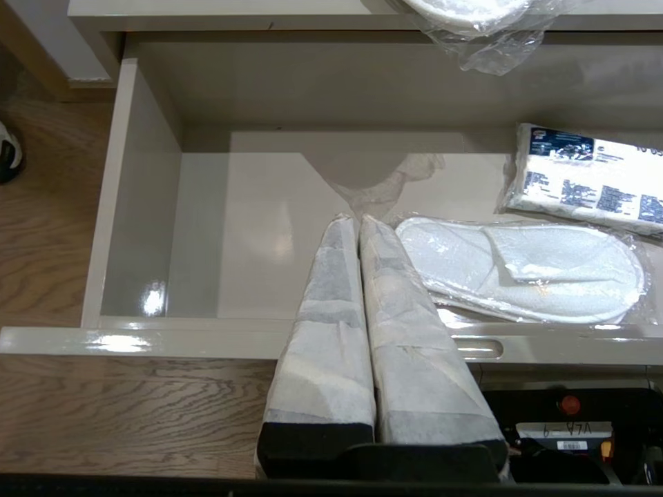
additional distance the point at <267, 265> beyond the point at <157, 44>:
4 inches.
measured depth of the point at <62, 279>:
38 inches.
closer one (the point at <303, 33>, the point at <14, 420>):
The point at <303, 33>.
camera range to the point at <102, 41>:
16 inches.
distance from the point at <547, 83> to the point at <102, 41>:
18 inches.
the point at <547, 83> distance from viewpoint:
19 inches.
